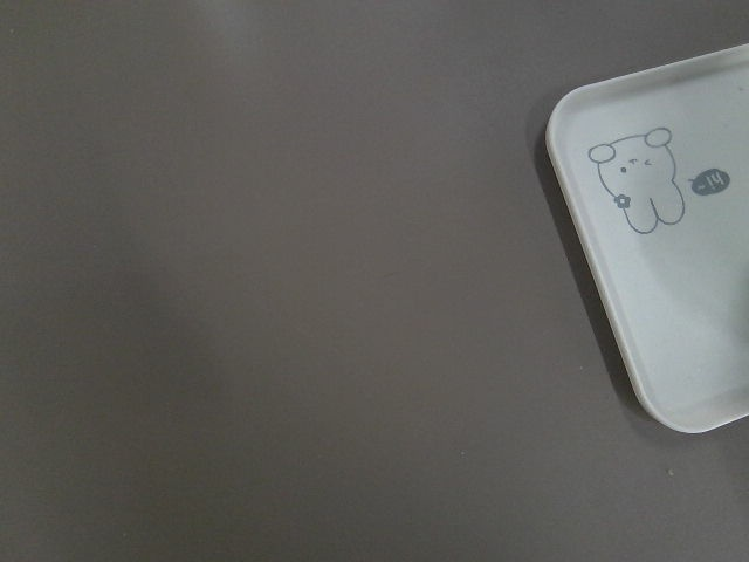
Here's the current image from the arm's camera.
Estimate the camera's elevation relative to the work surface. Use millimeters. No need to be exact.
around 318 mm
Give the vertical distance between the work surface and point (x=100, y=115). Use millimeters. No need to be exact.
around 0 mm
